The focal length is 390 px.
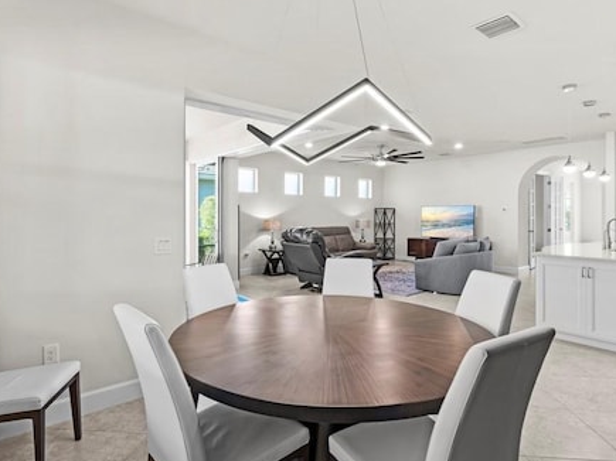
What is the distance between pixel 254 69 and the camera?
3306 millimetres

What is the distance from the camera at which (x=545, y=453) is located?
2189 millimetres

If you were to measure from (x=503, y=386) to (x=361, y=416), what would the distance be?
40cm

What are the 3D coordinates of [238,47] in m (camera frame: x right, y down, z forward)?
(-0.55, -1.45, 2.95)

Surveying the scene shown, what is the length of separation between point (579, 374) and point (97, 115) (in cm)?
413

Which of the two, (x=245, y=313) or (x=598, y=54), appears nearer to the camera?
(x=245, y=313)

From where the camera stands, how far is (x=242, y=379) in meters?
1.34

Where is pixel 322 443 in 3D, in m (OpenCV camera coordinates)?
(0.05, 0.82, 1.56)

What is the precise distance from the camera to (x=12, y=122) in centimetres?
216

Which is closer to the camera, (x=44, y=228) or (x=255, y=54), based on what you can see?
(x=44, y=228)

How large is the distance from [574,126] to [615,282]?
3314 millimetres

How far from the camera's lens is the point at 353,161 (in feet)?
32.8

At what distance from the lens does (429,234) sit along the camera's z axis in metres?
9.87

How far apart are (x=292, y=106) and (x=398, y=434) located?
3.75 metres

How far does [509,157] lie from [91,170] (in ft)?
27.1

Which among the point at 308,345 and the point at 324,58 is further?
the point at 324,58

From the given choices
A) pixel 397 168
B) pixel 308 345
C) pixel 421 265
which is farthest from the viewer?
pixel 397 168

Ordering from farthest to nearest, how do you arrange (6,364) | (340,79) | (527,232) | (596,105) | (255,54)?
1. (527,232)
2. (596,105)
3. (340,79)
4. (255,54)
5. (6,364)

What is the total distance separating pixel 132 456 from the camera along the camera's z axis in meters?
2.12

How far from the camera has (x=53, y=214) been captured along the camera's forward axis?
2321mm

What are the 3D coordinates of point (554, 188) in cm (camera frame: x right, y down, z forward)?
(638, -111, 997)

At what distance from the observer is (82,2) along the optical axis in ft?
7.73

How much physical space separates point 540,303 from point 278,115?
361cm
